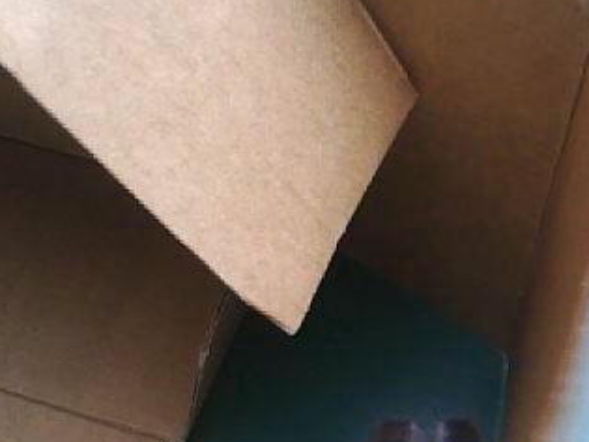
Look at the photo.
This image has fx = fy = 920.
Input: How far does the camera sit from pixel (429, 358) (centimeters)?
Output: 33.5 cm
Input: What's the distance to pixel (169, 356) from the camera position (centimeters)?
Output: 33.7 cm
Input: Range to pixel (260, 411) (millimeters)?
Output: 327 mm
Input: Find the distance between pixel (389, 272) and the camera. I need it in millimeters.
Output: 345 mm
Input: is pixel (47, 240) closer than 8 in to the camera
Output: no
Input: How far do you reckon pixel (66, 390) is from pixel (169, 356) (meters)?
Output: 0.036 m
